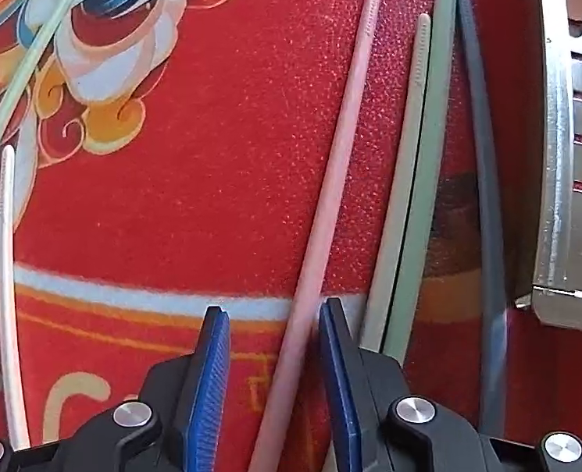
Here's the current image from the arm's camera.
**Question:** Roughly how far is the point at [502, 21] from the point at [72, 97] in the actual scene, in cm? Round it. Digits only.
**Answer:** 16

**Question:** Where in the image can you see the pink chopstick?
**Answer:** [343, 126]

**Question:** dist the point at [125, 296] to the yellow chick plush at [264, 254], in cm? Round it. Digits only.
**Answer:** Not in frame

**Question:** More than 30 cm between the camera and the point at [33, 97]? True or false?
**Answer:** False

